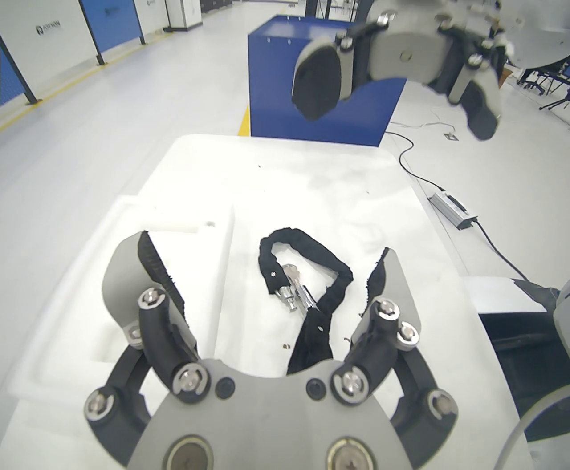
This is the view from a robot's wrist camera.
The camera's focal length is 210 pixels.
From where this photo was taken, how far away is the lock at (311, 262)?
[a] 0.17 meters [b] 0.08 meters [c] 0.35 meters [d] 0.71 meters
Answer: [c]
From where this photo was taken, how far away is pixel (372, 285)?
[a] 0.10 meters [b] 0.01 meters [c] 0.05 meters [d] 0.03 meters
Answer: [a]
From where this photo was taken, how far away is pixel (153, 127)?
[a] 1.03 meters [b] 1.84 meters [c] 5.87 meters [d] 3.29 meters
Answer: [b]
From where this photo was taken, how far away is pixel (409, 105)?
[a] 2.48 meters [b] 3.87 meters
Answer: [a]
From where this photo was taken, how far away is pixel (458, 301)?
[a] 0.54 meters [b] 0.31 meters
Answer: [b]
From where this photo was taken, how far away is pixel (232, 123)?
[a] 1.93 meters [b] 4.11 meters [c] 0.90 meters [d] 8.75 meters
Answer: [a]
